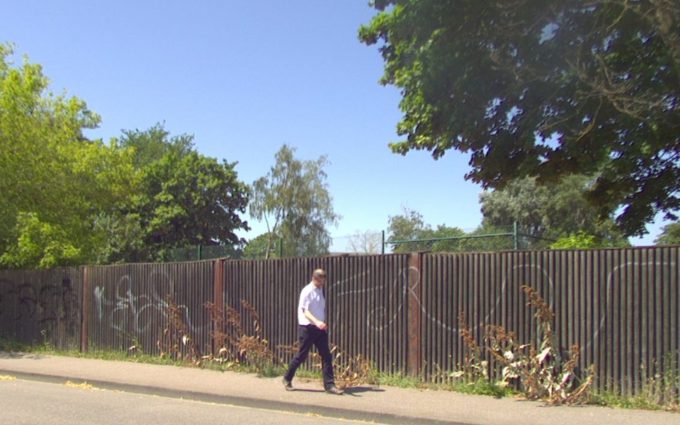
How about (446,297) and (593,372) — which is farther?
(446,297)

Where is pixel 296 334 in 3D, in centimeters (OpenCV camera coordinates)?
(-63, 173, 910)

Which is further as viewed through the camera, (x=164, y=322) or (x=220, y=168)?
(x=220, y=168)

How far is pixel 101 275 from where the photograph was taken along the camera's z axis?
13.7 metres

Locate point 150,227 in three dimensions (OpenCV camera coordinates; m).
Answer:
(-22.81, 1.70, 74.07)

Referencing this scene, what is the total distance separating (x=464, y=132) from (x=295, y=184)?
63.3 m

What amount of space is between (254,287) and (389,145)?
22.4ft

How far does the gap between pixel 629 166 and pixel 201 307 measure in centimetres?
1043

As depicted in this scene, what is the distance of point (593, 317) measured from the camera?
30.1ft

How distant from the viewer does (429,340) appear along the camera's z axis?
33.3ft

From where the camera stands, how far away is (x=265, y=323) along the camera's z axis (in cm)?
1149

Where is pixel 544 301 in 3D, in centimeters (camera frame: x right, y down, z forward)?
(274, 121, 904)

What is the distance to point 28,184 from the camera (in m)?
15.5

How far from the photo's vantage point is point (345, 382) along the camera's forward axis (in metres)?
10.0

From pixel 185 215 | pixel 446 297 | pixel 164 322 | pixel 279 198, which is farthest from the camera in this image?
pixel 279 198

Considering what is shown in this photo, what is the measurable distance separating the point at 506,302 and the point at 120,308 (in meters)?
8.13

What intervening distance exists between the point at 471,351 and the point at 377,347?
1.52 meters

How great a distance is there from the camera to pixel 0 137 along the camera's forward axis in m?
17.6

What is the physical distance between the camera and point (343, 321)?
10777mm

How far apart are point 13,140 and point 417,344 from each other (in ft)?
44.6

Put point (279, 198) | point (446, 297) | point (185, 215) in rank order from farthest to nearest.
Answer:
point (279, 198) > point (185, 215) > point (446, 297)

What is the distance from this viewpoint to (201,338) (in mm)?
12160

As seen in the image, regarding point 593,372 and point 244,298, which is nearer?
point 593,372
